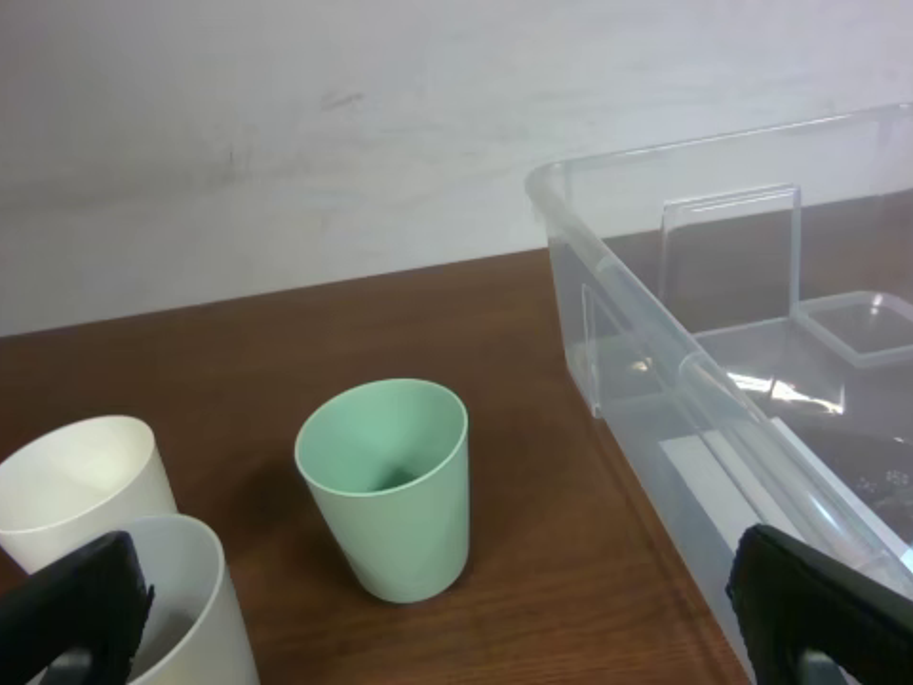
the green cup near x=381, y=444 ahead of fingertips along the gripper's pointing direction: 19 cm
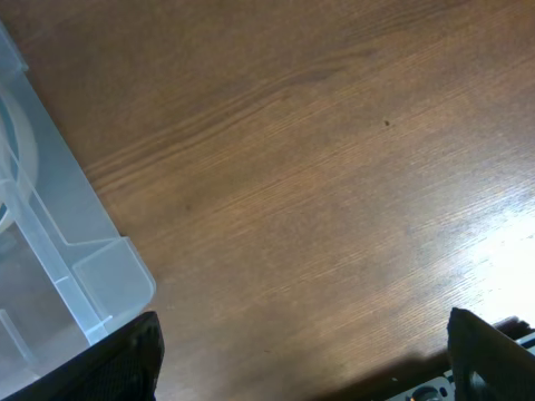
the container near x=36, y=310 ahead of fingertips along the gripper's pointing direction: 24 cm
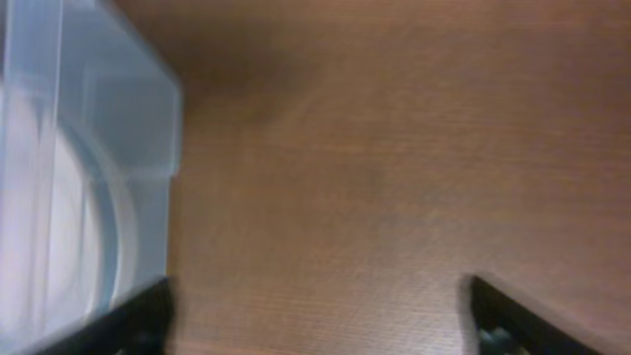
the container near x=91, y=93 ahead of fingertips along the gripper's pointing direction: 17 cm
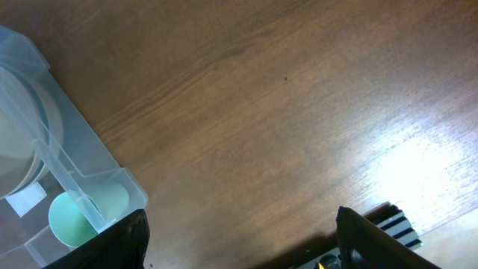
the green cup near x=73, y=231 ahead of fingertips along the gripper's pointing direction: 18 cm
